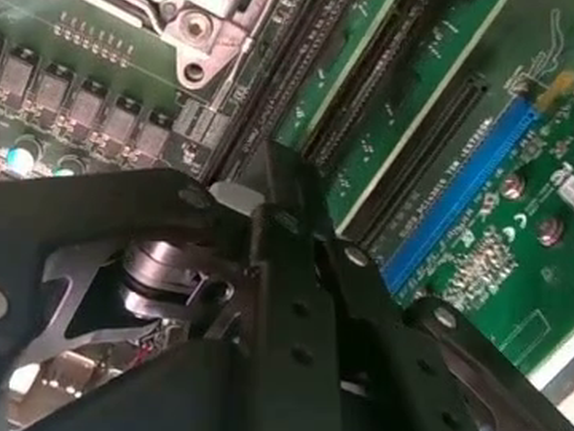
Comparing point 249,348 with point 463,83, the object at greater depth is point 463,83.
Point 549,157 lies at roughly 165 mm from the camera.
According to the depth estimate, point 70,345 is 101 mm from the camera.
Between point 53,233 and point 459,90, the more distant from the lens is point 459,90.
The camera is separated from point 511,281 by 157 mm.
